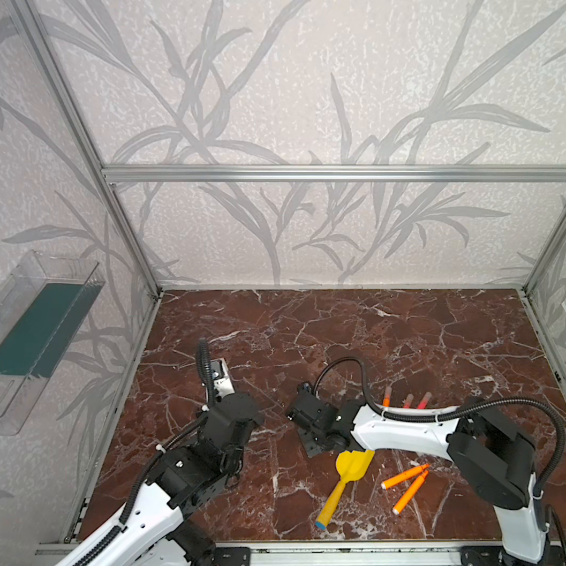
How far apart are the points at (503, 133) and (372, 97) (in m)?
0.32
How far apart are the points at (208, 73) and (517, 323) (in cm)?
102.0
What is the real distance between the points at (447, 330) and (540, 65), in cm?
65.0
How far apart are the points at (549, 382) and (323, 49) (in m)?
0.95
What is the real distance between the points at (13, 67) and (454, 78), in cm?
85.2
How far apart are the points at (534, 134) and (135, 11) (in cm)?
87.8
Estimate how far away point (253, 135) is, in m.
0.92
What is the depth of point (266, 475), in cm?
87.5
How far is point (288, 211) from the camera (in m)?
1.07
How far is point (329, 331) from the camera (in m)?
1.14
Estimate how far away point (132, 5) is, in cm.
72.9
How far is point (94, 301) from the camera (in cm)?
76.9
